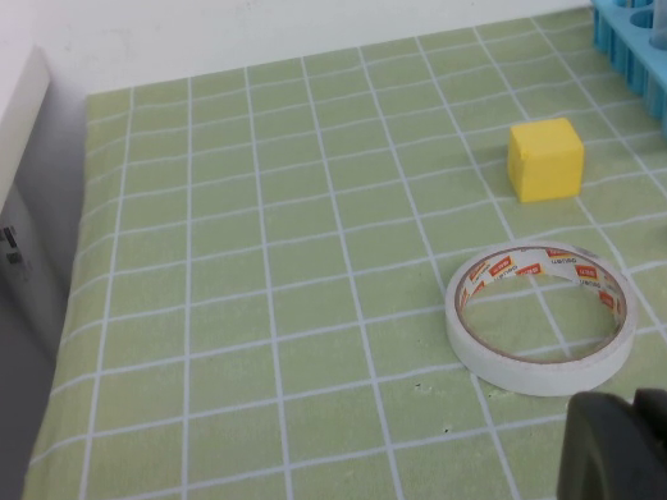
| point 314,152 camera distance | 0.57 m |
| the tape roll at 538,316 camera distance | 0.42 m |
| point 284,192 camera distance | 0.54 m |
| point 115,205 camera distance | 0.56 m |
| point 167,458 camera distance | 0.38 m |
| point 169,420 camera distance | 0.40 m |
